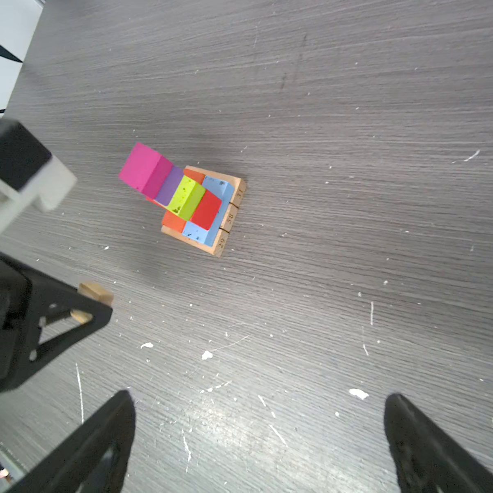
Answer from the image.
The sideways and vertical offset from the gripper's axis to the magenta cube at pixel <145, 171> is 8.1 centimeters to the left and 4.3 centimeters up.
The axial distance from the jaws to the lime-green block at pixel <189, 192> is 15.4 centimeters.
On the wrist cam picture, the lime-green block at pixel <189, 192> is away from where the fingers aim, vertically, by 2.5 centimeters up.
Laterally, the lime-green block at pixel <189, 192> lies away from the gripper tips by 5.4 centimeters to the left.
